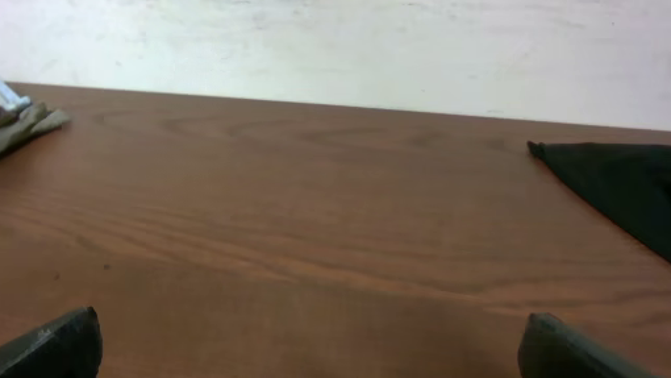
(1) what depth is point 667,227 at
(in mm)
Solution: approx. 395 mm
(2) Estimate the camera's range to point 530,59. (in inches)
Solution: approx. 21.5 in
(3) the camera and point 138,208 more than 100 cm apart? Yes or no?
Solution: no
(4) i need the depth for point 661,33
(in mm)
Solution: approx. 511 mm
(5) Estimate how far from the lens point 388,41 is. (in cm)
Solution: approx. 56.4 cm
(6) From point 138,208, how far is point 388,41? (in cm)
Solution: approx. 37.2 cm
